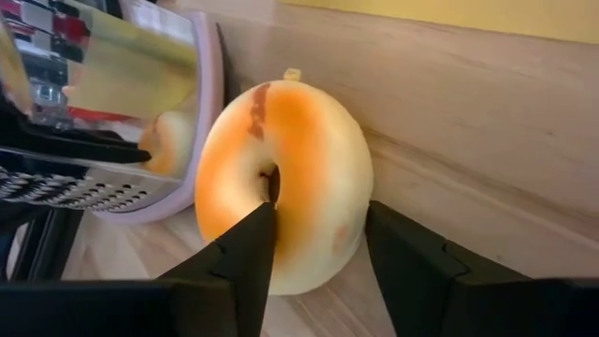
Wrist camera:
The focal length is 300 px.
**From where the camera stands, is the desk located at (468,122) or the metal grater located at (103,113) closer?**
The desk

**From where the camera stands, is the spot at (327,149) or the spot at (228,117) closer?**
The spot at (327,149)

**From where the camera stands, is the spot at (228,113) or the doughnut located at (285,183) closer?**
The doughnut located at (285,183)

